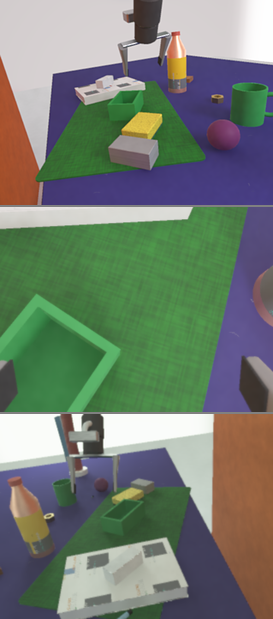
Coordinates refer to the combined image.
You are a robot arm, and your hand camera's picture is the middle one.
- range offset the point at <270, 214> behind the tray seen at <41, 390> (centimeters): 6.5
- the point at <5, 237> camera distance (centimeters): 26.6
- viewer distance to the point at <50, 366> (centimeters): 23.8
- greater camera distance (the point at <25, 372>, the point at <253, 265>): point at <253, 265>
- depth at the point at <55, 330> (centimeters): 24.6
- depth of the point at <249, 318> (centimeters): 26.7
